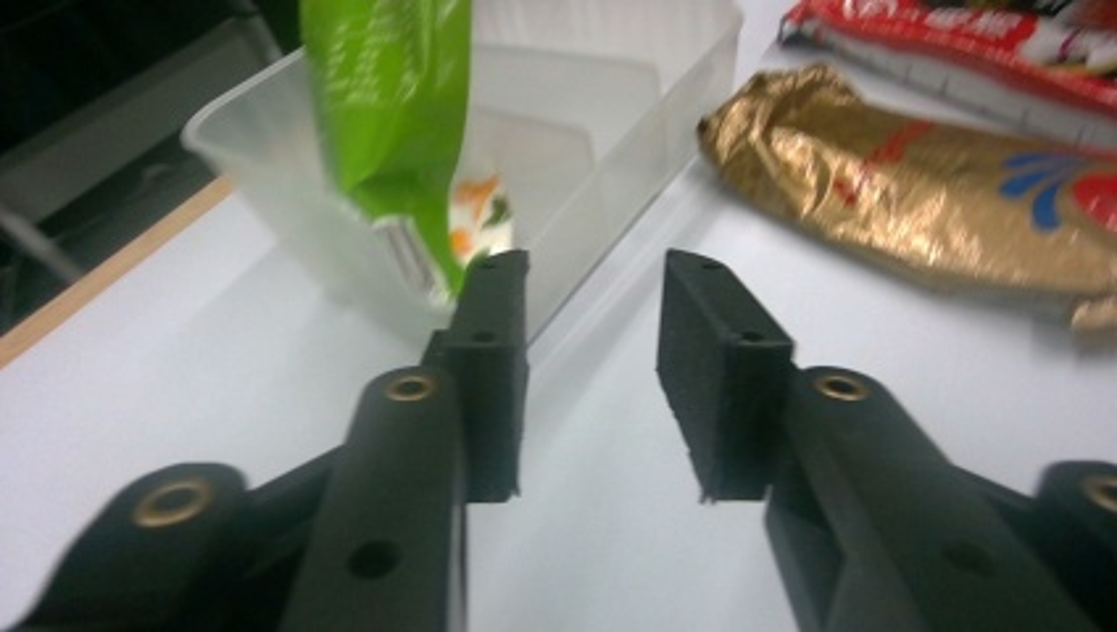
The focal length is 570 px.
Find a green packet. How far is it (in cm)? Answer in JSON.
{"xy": [385, 46], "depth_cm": 17.9}
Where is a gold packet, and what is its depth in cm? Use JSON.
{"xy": [978, 209], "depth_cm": 20.4}
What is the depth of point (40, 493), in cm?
23.3
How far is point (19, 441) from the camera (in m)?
0.256
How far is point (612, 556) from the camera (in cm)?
17.5
